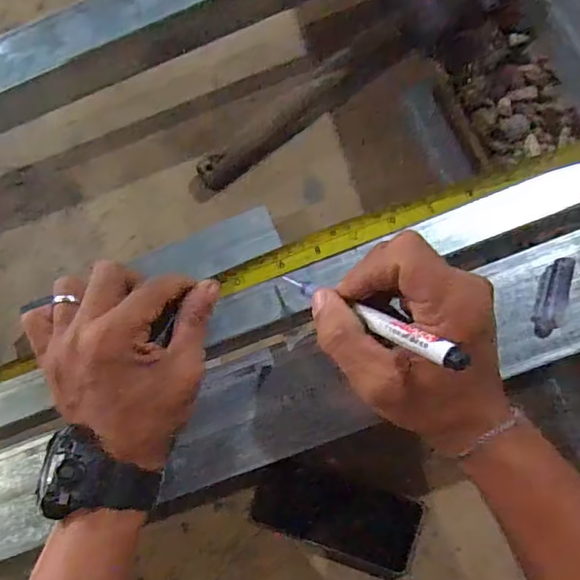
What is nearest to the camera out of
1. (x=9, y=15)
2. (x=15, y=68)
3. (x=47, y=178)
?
(x=15, y=68)

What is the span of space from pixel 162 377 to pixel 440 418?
155 mm

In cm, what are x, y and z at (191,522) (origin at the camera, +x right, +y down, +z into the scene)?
(-10.4, 24.4, 48.6)

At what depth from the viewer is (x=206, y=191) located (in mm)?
578

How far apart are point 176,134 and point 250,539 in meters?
0.451

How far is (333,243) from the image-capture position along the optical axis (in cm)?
35.0

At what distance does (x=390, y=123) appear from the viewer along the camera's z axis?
1.966ft

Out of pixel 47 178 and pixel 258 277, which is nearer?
pixel 258 277

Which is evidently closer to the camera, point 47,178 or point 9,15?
point 47,178

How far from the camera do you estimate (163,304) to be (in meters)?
0.295

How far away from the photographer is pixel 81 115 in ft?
1.918

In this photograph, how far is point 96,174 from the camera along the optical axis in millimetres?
575

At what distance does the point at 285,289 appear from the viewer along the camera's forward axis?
1.113 ft

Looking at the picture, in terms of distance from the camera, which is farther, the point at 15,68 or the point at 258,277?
the point at 15,68

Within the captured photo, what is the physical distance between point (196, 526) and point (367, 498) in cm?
17.6

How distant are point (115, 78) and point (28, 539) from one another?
1.394 feet

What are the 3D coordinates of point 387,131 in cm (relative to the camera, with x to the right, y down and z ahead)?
(9.5, -16.0, 60.1)

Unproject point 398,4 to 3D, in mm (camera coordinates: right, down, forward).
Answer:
(102, -287, 611)

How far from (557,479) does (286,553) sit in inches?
11.55

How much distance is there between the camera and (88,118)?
582 millimetres

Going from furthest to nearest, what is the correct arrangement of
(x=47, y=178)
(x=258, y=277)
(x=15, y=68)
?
(x=47, y=178) → (x=15, y=68) → (x=258, y=277)

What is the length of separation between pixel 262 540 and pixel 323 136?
43.2 centimetres

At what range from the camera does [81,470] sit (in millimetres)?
254
